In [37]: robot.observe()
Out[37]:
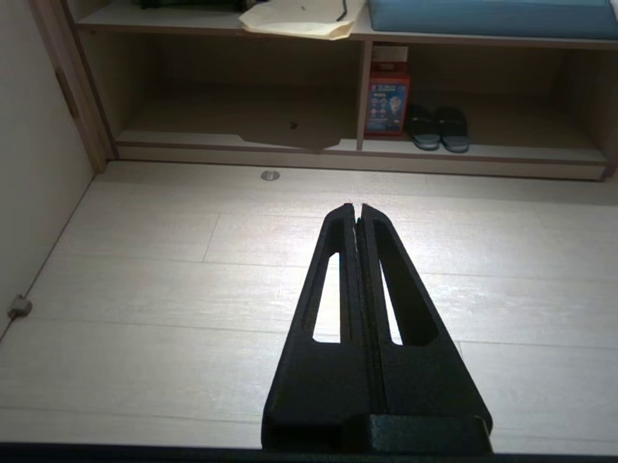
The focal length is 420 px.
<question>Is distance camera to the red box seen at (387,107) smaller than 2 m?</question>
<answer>yes</answer>
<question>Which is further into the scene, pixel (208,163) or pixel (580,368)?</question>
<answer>pixel (208,163)</answer>
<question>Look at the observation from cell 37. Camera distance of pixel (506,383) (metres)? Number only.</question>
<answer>0.811</answer>
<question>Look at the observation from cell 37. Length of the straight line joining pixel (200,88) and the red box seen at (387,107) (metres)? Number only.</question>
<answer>0.758</answer>
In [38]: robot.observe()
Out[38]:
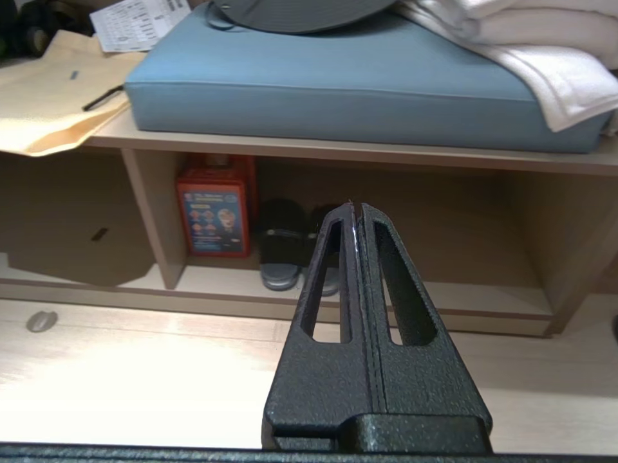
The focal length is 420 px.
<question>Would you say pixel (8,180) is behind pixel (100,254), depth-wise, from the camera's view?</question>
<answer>yes</answer>
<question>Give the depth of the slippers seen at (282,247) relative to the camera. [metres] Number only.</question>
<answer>0.927</answer>
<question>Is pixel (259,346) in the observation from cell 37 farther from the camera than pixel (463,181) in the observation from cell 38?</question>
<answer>no</answer>
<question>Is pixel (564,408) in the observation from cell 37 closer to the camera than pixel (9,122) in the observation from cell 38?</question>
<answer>no</answer>
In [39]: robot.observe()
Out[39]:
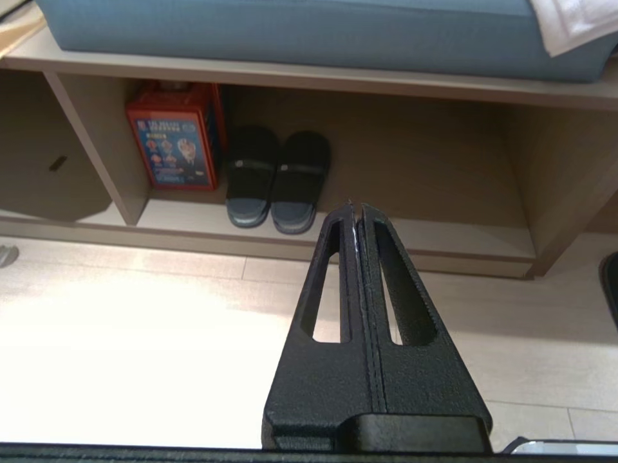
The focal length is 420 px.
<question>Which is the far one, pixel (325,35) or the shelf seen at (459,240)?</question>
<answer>shelf seen at (459,240)</answer>
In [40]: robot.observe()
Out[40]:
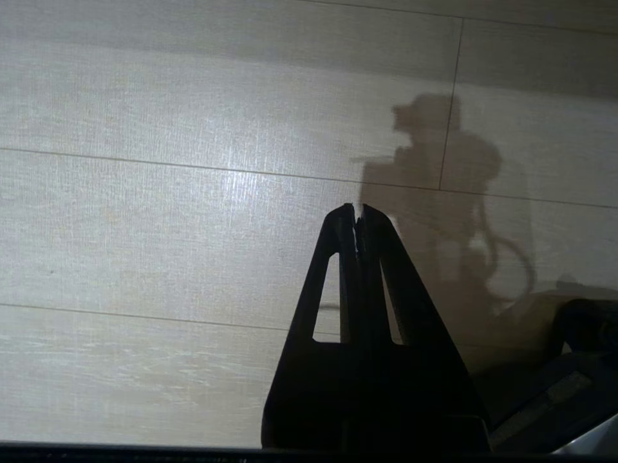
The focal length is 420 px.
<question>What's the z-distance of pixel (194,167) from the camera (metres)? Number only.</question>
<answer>0.504</answer>
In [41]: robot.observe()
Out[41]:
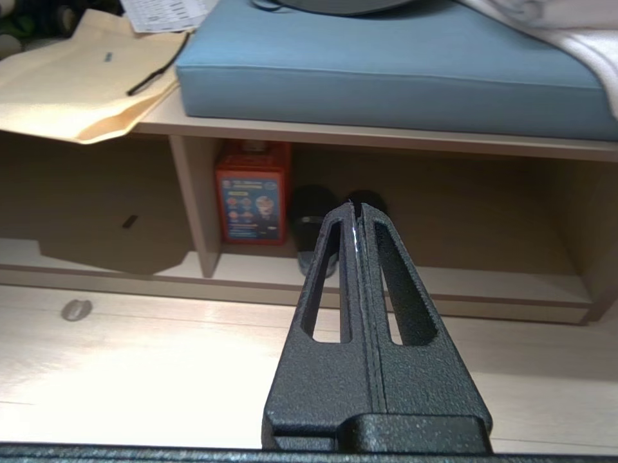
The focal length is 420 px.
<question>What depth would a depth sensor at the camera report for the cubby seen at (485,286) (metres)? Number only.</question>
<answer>0.860</answer>
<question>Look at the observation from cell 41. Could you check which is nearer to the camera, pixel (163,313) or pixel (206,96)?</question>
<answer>pixel (206,96)</answer>
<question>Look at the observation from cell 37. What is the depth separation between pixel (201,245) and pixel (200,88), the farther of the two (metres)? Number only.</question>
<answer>0.545</answer>
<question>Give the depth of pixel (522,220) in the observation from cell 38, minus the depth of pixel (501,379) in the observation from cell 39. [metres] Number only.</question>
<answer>0.272</answer>
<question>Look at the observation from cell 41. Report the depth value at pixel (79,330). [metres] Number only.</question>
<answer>0.853</answer>
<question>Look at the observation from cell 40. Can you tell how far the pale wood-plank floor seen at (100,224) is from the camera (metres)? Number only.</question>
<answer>0.520</answer>
